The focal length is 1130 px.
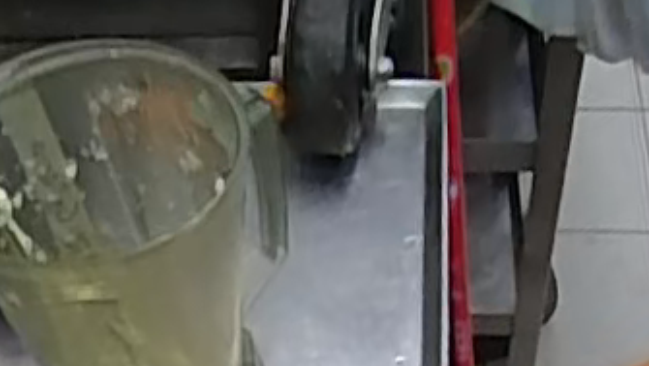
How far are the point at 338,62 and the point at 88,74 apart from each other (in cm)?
24.3

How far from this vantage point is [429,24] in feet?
3.313

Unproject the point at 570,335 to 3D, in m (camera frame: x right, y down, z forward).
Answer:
(0.429, 0.267, 1.963)

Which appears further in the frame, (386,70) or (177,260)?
(386,70)

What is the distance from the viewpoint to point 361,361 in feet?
2.495

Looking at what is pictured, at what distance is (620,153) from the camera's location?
202.1 centimetres

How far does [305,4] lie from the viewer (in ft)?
2.650

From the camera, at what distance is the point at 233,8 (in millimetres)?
1178

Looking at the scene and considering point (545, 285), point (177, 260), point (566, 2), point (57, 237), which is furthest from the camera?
point (545, 285)

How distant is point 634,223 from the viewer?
1960 mm

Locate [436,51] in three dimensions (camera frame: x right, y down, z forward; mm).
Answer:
(102, -119, 1035)

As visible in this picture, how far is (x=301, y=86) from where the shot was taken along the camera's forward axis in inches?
31.73

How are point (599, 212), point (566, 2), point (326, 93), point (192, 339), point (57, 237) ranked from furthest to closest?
1. point (599, 212)
2. point (566, 2)
3. point (326, 93)
4. point (57, 237)
5. point (192, 339)

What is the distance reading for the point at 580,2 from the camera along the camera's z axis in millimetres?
1040

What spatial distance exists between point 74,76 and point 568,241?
4.711ft

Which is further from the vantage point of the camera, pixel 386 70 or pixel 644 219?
pixel 644 219

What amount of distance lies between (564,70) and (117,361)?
0.821 m

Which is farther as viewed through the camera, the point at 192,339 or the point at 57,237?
the point at 57,237

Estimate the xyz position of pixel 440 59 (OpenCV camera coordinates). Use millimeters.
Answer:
(107, -114, 1048)

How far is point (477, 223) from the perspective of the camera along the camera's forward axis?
167.6 cm

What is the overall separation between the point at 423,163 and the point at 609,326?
46.99 inches

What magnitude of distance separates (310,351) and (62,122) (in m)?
0.251

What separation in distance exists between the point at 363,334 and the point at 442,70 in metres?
0.361
